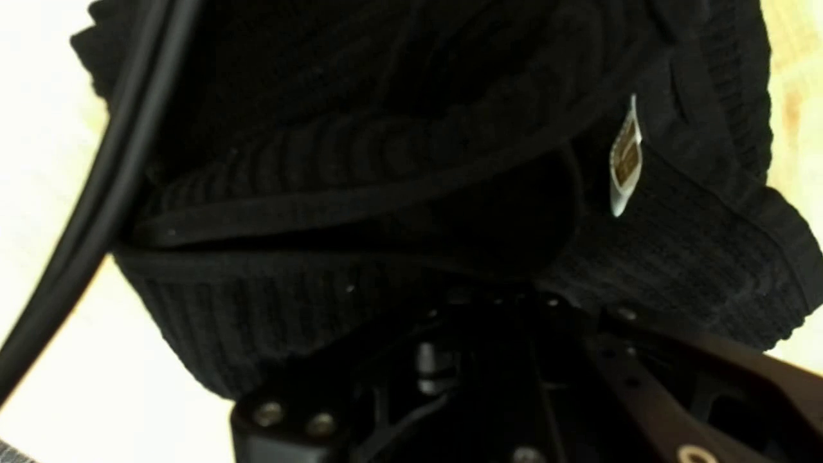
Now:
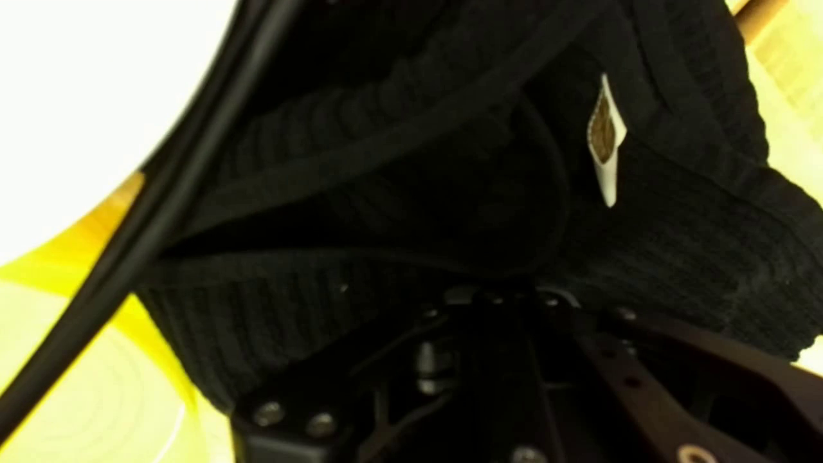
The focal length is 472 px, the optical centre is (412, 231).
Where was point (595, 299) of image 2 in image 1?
moved
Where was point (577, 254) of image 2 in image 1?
moved
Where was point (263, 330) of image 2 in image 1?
moved
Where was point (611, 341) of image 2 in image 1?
on the gripper
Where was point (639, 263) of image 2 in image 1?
moved
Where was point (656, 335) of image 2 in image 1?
on the gripper
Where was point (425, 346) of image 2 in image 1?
on the gripper
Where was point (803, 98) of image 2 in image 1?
out of view
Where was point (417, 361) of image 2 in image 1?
on the gripper
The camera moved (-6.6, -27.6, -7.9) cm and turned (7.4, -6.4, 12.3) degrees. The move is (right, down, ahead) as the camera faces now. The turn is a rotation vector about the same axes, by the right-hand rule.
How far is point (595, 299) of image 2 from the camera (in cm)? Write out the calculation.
Same point in image 1: it moved, so can't triangulate
Depth ~ 16.1 cm
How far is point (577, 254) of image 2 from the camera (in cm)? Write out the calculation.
Same point in image 1: it moved, so can't triangulate
Depth ~ 16.4 cm
